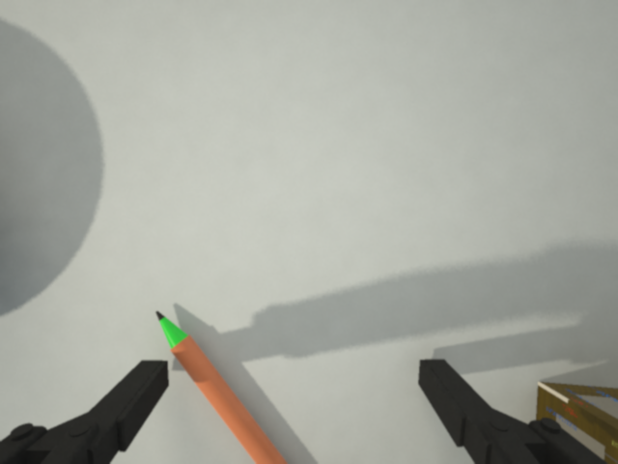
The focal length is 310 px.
In this image, the depth of point 18,148 is roughly 132 millimeters.
The estimated depth of the pen at 220,394 from the camera is 121 millimeters.
Looking through the camera, point 344,126 is about 134 millimeters away.
Seen from the camera, point 238,180 lies at a depth of 133 millimeters.
From the pen at 220,394 to point 83,349 it is 63 millimeters.
Point 233,7 and point 344,126 sit about 72 millimeters from each other.
The picture puts point 603,265 at a depth of 133 millimeters.
The depth of point 164,253 is 131 millimeters.
